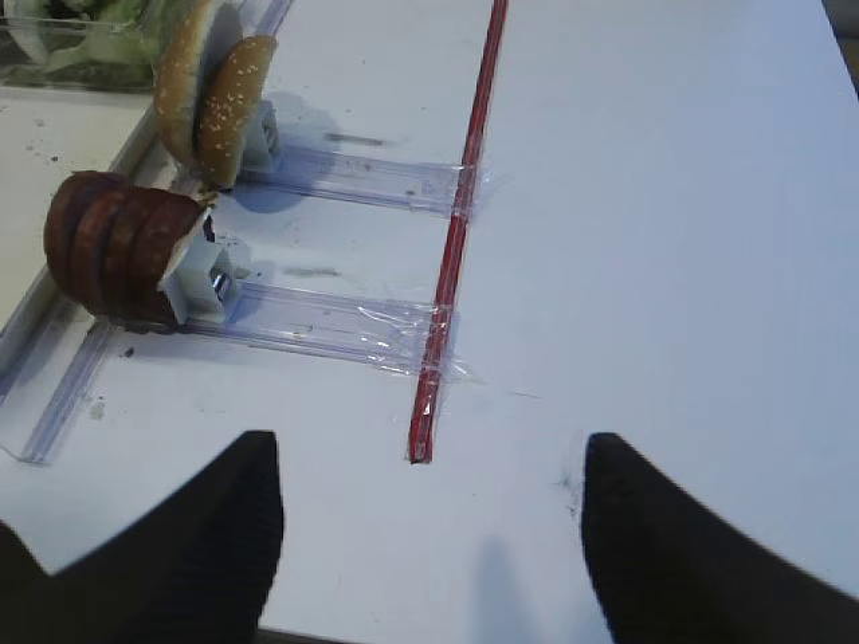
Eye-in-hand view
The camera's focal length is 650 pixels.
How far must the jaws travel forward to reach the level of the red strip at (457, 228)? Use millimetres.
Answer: 272 mm
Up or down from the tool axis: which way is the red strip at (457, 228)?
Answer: down
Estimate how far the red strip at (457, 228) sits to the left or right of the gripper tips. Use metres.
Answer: right: 0.016 m
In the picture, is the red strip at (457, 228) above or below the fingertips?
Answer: above
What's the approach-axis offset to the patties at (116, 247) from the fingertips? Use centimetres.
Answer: 18.2 cm
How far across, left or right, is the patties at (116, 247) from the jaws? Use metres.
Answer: left: 0.139 m
